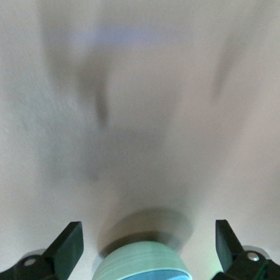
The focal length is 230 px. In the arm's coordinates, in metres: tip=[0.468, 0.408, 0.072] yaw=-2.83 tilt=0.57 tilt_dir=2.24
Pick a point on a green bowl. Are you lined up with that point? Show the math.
Green bowl: pixel (141, 261)
Going straight down, the gripper lands at: (136, 157)
Offset right in the image ≈ -0.011 m (as if seen from straight overhead; perspective puts the point's pixel right of the landing spot)
Offset up in the image ≈ -0.128 m
Image right, in the arm's axes = (cos(yaw), sin(yaw)) = (cos(-2.83), sin(-2.83)) = (-0.952, -0.307)
Image up, in the arm's axes = (-sin(yaw), cos(yaw)) = (0.307, -0.952)
Move = offset right × image right + offset up × image up = -0.011 × (-0.952, -0.307) + (-0.128) × (0.307, -0.952) = (-0.029, 0.125) m
Goal = tip + move = (0.468, 0.408) + (-0.029, 0.125) = (0.439, 0.533) m
Length of the move = √((-0.029)² + 0.125²) = 0.128 m
Lined up (within 0.02 m)? 0.128 ≥ 0.02, so no
